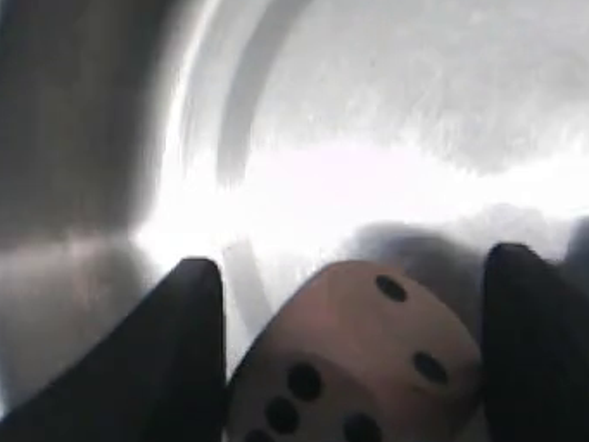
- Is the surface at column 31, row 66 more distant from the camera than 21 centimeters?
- no
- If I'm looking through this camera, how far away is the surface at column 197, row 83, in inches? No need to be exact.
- Roughly 7 inches.
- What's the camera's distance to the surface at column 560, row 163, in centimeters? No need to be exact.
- Depth: 15 centimeters.
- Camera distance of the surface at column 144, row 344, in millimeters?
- The surface at column 144, row 344 sits about 89 millimeters away.
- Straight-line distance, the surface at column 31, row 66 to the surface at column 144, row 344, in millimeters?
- Somewhere around 82 millimeters.
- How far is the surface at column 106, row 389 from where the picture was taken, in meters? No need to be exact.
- Approximately 0.08 meters.
